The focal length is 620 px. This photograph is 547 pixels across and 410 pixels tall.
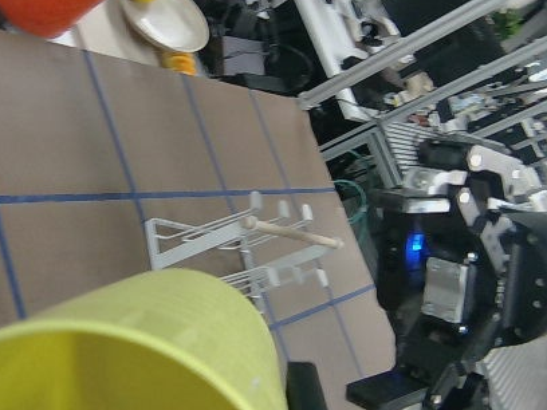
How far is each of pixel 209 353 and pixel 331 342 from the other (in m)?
1.098

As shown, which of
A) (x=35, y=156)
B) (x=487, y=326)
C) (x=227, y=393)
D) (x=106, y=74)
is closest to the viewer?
(x=227, y=393)

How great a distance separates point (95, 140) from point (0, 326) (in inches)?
12.30

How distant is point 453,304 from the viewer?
34.1 cm

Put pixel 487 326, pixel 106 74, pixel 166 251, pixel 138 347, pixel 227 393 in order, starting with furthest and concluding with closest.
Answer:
pixel 106 74 > pixel 166 251 > pixel 487 326 > pixel 138 347 > pixel 227 393

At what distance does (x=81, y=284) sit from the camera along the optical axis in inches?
28.69

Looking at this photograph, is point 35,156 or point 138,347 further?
point 35,156

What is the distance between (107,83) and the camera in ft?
2.997

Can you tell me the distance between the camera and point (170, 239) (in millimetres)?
900

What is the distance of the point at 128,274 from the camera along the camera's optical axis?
0.801m

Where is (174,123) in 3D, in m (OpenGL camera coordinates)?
(-0.165, 0.136, -1.028)

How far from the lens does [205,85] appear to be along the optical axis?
1.166 meters

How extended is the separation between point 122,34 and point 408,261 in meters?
0.919

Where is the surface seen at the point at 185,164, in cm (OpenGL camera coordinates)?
(-14.4, 6.7, -101.0)

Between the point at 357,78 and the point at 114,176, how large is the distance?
790 mm

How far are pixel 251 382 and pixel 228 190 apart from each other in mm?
965

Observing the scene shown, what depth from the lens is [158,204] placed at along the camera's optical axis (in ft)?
2.985

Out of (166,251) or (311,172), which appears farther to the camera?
(311,172)

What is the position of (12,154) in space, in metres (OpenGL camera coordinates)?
(-0.307, 0.059, -0.713)

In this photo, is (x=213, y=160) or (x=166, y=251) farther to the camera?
(x=213, y=160)

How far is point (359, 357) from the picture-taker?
1.268 m

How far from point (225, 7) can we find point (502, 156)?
106.1 cm

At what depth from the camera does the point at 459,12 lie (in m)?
1.349
